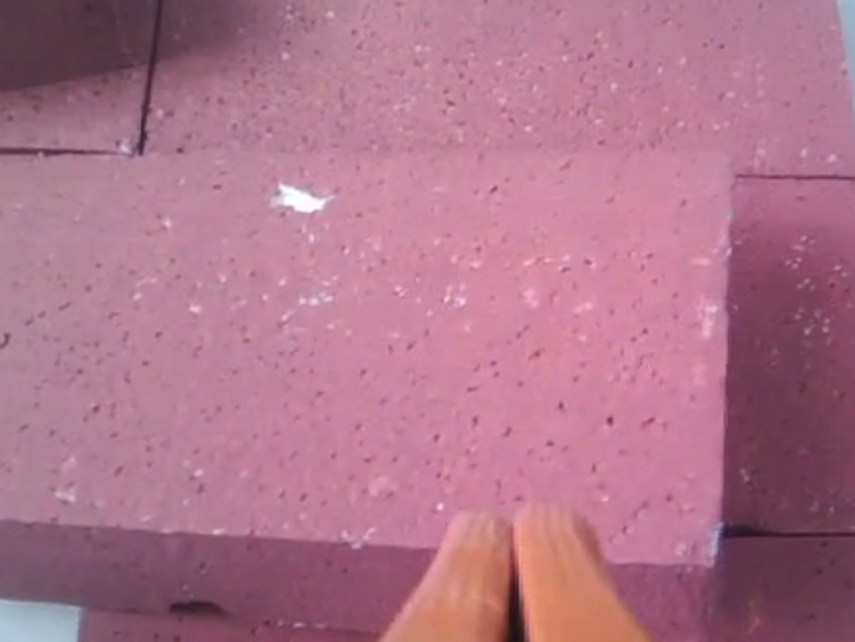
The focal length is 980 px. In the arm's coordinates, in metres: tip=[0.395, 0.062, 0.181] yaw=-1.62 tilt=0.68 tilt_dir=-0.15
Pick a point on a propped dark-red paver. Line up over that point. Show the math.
Propped dark-red paver: at (213, 378)
Going straight down, the gripper lands at: (459, 615)
Gap right in the image ≈ -0.062 m
Gap up in the image ≈ 0.051 m
Image right, in the arm's axes = (cos(yaw), sin(yaw)) = (cos(-1.62), sin(-1.62)) = (-0.049, -0.999)
Image up, in the arm's axes = (-sin(yaw), cos(yaw)) = (0.999, -0.049)
Move = gap right × image right + gap up × image up = -0.062 × (-0.049, -0.999) + 0.051 × (0.999, -0.049) = (0.054, 0.059) m
Goal = tip + move = (0.395, 0.062) + (0.054, 0.059) = (0.449, 0.121) m
Distance to move = √(0.054² + 0.059²) = 0.080 m
Lined up to begin with (within 0.02 m)? 0.080 ≥ 0.02, so no
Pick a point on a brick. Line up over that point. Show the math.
Brick: at (390, 16)
Going straight down, the gripper lands at: (459, 615)
Gap right in the image ≈ -0.030 m
Gap up in the image ≈ 0.196 m
Image right, in the arm's axes = (cos(yaw), sin(yaw)) = (cos(-1.62), sin(-1.62)) = (-0.049, -0.999)
Image up, in the arm's axes = (-sin(yaw), cos(yaw)) = (0.999, -0.049)
Move = gap right × image right + gap up × image up = -0.030 × (-0.049, -0.999) + 0.196 × (0.999, -0.049) = (0.197, 0.020) m
Goal = tip + move = (0.395, 0.062) + (0.197, 0.020) = (0.592, 0.082) m
Distance to move = √(0.197² + 0.020²) = 0.198 m
Lined up to begin with (within 0.02 m)? 0.198 ≥ 0.02, so no
